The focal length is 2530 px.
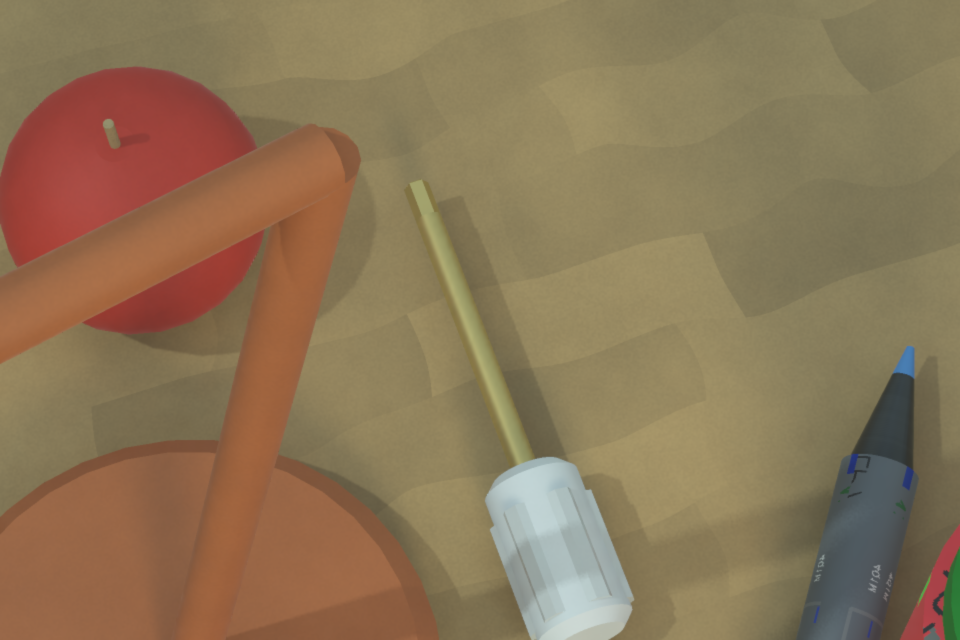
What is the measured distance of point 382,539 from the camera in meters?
0.596

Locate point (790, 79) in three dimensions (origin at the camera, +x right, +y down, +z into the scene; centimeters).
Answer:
(8.1, -6.3, 66.0)

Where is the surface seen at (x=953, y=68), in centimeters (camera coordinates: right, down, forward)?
(12.3, -6.6, 66.0)

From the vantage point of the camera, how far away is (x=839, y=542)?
1.943 feet

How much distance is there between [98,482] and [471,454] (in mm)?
91

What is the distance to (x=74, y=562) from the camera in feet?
1.948

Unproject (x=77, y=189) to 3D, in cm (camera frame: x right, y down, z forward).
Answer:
(-9.3, -3.0, 58.7)

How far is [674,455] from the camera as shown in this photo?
620 mm

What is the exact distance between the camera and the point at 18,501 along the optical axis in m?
0.619

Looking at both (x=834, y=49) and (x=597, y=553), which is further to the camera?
(x=834, y=49)

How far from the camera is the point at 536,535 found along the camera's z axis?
0.588 metres

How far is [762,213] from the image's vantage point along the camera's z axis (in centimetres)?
64.5

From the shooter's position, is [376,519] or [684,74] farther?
[684,74]

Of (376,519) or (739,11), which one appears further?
(739,11)

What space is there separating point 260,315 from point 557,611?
161mm

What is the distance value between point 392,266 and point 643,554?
3.88 inches

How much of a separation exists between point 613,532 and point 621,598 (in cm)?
3.0

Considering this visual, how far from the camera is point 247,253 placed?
1.997 ft

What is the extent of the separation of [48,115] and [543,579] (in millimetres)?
160

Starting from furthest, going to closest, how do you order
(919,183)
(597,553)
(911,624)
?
(919,183)
(597,553)
(911,624)

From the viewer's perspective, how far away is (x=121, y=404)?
62.8 centimetres

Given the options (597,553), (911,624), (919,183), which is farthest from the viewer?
(919,183)

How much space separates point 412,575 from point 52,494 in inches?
3.46
